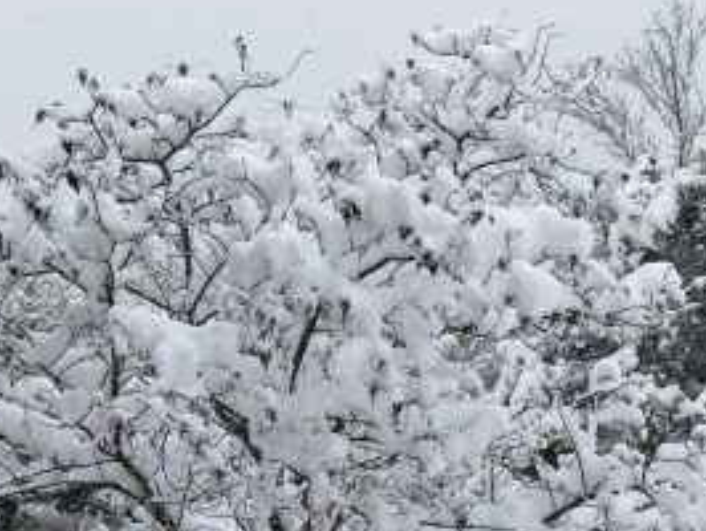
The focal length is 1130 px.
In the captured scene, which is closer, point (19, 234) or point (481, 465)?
point (19, 234)

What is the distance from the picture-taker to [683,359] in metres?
8.81

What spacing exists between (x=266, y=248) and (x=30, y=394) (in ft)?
4.02

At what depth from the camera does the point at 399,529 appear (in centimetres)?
383

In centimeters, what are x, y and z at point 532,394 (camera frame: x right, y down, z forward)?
(73, 53, 463)

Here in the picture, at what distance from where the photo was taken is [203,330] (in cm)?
324

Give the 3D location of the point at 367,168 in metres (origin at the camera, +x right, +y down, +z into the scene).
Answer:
(0.04, -0.27, 3.16)

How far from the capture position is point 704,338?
8760 mm

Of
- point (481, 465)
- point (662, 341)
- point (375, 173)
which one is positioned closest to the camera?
point (375, 173)

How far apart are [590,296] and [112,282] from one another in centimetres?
197

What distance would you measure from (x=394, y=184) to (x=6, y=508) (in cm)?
929

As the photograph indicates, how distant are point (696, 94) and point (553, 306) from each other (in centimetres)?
1872

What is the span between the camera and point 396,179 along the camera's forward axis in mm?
3351

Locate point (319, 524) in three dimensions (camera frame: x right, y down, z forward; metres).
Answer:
(-0.13, 1.01, 4.36)

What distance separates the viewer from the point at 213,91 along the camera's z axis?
3.43m

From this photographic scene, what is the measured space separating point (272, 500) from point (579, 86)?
7.54 feet

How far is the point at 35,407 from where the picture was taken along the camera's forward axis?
3.75m

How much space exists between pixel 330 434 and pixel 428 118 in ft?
4.75

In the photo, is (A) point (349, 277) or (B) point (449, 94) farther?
(B) point (449, 94)

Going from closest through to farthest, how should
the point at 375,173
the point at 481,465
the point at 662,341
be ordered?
the point at 375,173 < the point at 481,465 < the point at 662,341

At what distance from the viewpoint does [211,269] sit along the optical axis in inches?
141

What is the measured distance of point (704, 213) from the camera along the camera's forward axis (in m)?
8.68

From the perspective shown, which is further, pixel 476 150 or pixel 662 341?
pixel 662 341
